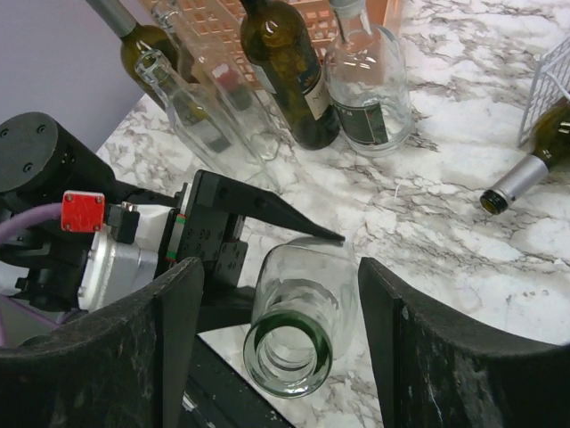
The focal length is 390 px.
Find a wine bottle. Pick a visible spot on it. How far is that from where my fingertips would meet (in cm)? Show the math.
Where the fingertips would meet: pixel (282, 265), depth ≈ 14.9 cm
Wine bottle: pixel (276, 45), depth ≈ 39.8 cm
Forward = object depth − fingertip depth = 39.8 − 14.9 = 24.9 cm
Right of the fingertips ≈ -1.5 cm
Down from the fingertips ≈ -19.6 cm
Total distance = √(forward² + right² + down²) = √(24.9² + (-1.5)² + (-19.6)²) = 31.7 cm
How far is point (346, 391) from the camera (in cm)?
42.7
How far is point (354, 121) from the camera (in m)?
0.459
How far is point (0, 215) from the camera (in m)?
0.292
